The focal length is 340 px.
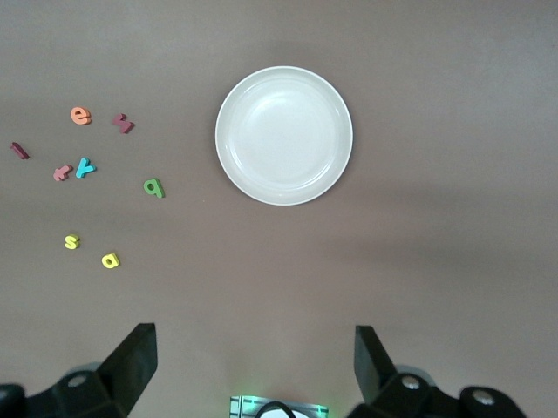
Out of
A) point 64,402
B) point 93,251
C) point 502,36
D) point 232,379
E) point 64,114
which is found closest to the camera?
point 64,402

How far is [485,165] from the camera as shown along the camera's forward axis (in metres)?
0.506

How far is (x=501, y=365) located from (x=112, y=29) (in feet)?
2.795

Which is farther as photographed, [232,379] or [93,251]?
[232,379]

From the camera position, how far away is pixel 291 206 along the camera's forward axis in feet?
1.783

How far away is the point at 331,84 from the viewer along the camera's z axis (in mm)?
484

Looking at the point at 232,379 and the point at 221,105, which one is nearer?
the point at 221,105

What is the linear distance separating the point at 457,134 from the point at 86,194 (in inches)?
23.40

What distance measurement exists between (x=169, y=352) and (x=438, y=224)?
0.542m

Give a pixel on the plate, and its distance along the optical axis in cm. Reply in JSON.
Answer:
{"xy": [283, 135], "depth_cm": 50.6}

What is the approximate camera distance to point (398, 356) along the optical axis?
61.6 cm

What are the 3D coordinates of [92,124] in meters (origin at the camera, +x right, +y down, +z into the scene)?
(-0.294, -0.135, 0.523)

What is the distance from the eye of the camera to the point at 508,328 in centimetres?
58.5

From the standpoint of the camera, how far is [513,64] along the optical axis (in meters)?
0.463

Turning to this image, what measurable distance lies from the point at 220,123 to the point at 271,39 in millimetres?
137

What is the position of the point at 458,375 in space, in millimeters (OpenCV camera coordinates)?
(329, 308, 621)

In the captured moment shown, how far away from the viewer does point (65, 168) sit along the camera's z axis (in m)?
0.540

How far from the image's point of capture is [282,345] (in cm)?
62.6
